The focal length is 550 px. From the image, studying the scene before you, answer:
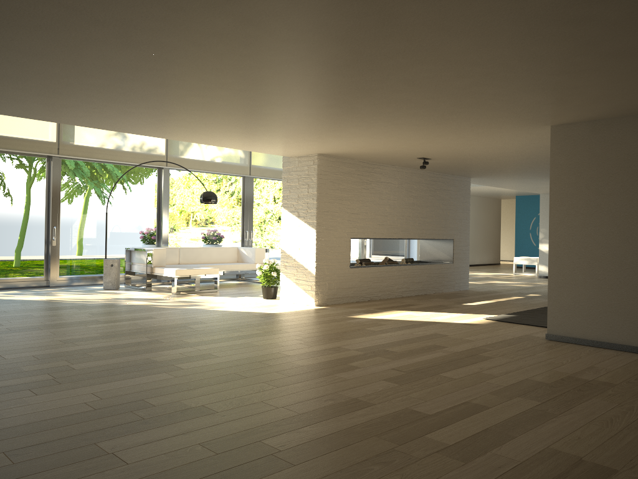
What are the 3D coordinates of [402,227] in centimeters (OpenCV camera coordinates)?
(126, -8, 832)

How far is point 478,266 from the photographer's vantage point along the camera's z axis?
17.3 metres

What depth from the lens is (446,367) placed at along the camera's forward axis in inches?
153

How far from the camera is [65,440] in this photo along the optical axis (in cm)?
242

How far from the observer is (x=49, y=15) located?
2.66m

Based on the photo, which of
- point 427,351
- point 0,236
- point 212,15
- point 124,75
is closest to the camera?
point 212,15

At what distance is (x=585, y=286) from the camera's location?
480cm

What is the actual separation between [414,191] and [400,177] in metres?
0.40

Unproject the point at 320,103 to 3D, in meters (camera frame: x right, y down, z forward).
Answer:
(0.01, -1.01, 4.34)

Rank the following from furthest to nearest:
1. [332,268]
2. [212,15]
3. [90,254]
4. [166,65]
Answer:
[90,254]
[332,268]
[166,65]
[212,15]

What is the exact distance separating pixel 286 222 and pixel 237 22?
4846 mm

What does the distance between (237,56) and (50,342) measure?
9.51 ft

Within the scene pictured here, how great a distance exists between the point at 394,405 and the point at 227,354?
5.29 ft

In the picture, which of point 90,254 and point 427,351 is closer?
point 427,351

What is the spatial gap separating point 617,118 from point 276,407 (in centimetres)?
373

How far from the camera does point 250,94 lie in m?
4.11

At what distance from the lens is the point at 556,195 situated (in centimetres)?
500

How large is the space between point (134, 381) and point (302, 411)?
1171mm

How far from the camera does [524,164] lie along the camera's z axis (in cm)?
780

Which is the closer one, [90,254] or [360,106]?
[360,106]

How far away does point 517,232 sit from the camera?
16.8 m

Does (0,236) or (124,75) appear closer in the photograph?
(124,75)

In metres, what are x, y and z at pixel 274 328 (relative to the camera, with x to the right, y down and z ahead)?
(-0.43, 0.93, 5.38)
